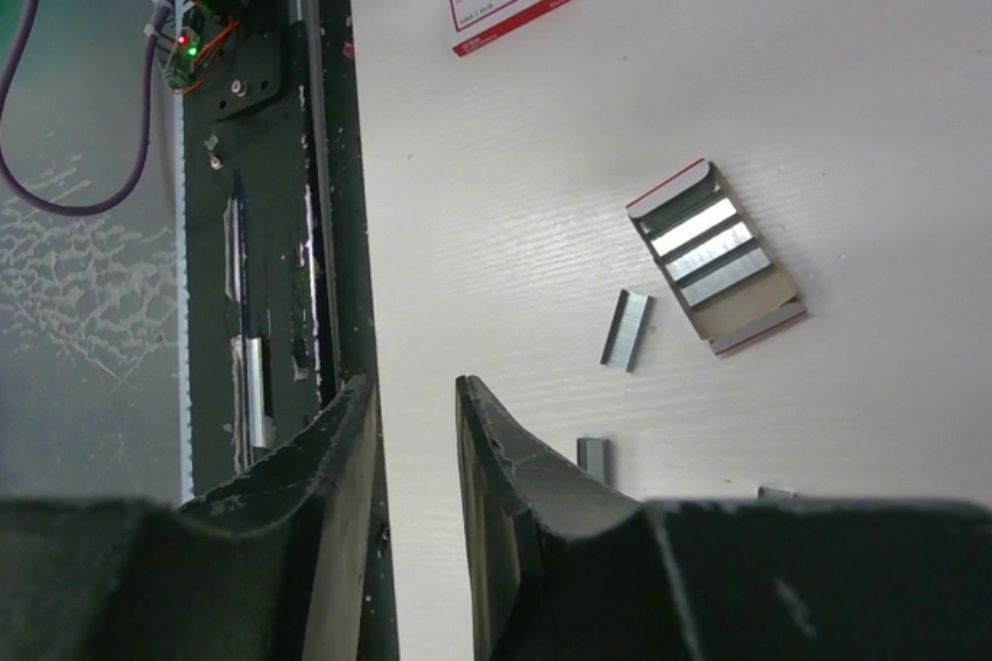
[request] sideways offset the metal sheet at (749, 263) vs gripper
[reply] 5.4 inches to the right.
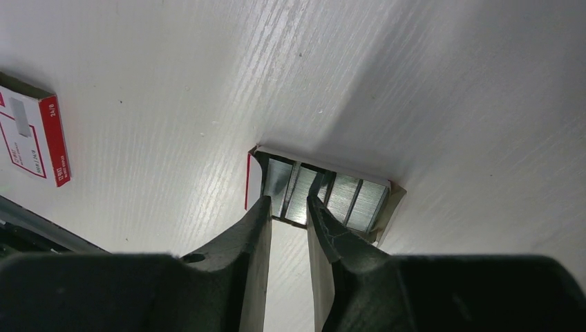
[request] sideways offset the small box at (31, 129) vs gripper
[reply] 6.0 inches to the left.
